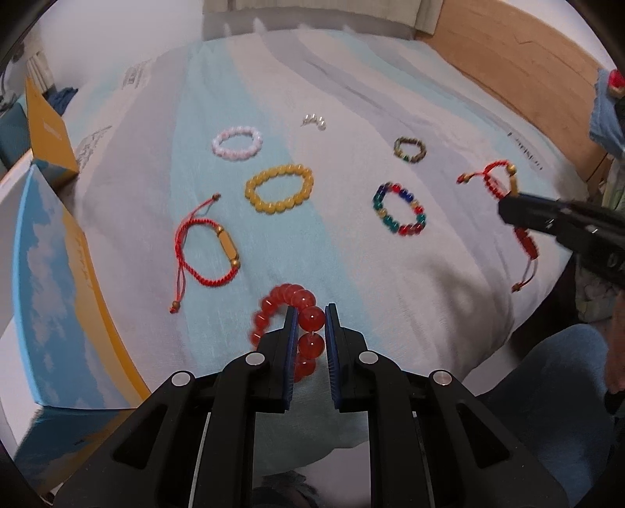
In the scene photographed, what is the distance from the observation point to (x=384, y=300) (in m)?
0.190

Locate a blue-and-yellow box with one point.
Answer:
(50, 281)

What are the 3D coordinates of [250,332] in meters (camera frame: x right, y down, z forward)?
(-0.045, 0.055, 0.167)

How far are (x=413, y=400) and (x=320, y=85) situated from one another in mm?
546

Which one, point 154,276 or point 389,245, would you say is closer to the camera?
point 154,276

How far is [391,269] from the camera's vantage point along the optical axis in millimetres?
205

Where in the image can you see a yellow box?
(47,132)

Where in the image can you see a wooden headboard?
(519,70)

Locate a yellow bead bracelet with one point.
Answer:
(279, 187)

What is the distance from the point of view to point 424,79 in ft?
1.933

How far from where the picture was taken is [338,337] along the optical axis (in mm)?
91

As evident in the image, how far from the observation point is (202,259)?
0.190m

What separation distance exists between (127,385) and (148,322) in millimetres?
61

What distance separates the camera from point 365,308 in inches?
7.30

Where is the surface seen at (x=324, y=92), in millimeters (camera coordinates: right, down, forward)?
(28, -328, 397)

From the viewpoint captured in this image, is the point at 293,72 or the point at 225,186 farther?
the point at 293,72

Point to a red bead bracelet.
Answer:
[300,313]

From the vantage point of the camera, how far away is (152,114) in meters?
0.341

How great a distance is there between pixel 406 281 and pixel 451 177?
194 mm

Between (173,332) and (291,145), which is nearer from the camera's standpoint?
(173,332)

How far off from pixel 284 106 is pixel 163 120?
0.738 ft

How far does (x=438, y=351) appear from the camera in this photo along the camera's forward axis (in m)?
0.172
